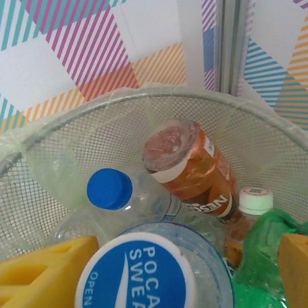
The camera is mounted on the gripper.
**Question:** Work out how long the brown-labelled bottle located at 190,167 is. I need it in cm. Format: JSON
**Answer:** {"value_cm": 10.3}

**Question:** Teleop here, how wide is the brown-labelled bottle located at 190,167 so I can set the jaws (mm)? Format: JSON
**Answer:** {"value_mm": 51}

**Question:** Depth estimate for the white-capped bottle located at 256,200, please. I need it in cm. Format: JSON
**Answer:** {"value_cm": 21.2}

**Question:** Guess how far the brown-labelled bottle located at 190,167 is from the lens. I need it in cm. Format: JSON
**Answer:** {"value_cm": 18.2}

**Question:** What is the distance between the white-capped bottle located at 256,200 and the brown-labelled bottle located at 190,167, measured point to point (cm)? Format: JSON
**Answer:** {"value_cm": 7.0}

